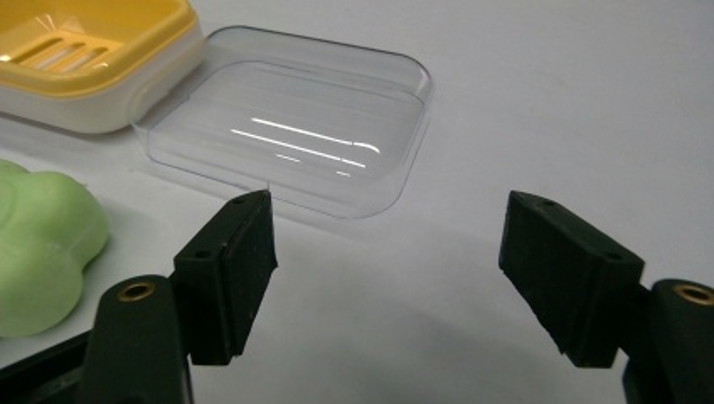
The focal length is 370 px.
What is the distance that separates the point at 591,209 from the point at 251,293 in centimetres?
14.4

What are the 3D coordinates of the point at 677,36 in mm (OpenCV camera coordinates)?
(221, -114, 251)

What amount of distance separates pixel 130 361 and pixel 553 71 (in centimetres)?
25.1

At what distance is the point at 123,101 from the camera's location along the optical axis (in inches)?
6.64

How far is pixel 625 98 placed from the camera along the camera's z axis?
0.205 meters

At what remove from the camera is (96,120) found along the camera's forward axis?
167mm

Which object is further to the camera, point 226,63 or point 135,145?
point 226,63

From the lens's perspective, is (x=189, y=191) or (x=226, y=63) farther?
(x=226, y=63)

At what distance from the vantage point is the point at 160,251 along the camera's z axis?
140 millimetres

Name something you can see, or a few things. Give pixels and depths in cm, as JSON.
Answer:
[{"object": "lid", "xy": [295, 127], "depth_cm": 18.6}, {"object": "soap", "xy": [42, 248], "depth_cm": 10.8}]

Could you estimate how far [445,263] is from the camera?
0.451ft

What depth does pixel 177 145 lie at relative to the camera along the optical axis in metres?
0.177

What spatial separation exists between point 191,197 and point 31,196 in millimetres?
53

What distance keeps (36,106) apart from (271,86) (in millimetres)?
109

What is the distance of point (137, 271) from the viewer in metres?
0.134

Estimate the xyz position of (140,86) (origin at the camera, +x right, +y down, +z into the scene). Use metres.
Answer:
(-0.102, -0.055, 0.173)

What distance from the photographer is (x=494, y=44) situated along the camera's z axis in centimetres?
24.2

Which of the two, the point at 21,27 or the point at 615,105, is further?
the point at 21,27
